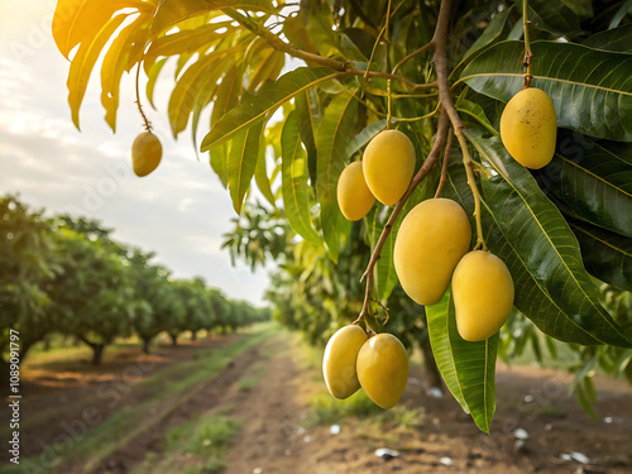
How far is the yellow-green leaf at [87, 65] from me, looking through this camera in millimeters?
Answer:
858 mm
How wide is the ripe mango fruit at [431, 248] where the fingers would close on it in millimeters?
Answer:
65 mm
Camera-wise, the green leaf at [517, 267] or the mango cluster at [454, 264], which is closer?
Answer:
The mango cluster
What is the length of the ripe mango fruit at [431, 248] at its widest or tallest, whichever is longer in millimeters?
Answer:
102 mm
